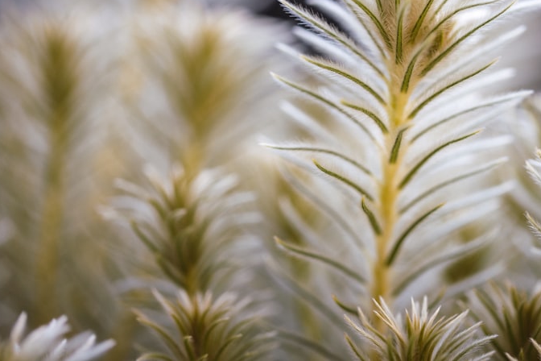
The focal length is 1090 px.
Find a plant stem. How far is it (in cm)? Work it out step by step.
Pixel: (389, 197)
Endpoints: (377, 299), (398, 81)
Size in the image = sqrt((398 - 377)^2 + (299 - 81)^2) = 219 px
Physical size: about 5.0 cm
Distance = focal length * physical size / size in the image = 1090 * 5.0 / 219 = 24.9 cm
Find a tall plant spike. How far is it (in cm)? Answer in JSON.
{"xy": [402, 95], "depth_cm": 23.9}
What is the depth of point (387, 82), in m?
0.241
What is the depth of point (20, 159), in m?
0.329
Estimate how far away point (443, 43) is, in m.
0.240
